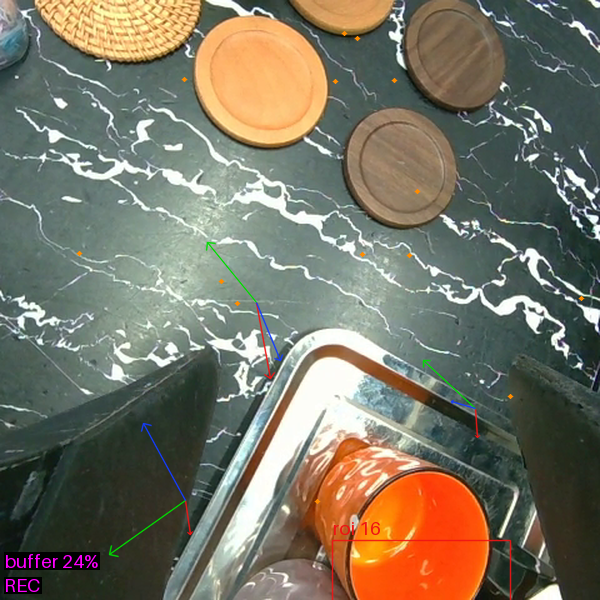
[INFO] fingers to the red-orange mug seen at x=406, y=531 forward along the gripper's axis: 14 mm
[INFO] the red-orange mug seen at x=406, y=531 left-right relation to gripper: right
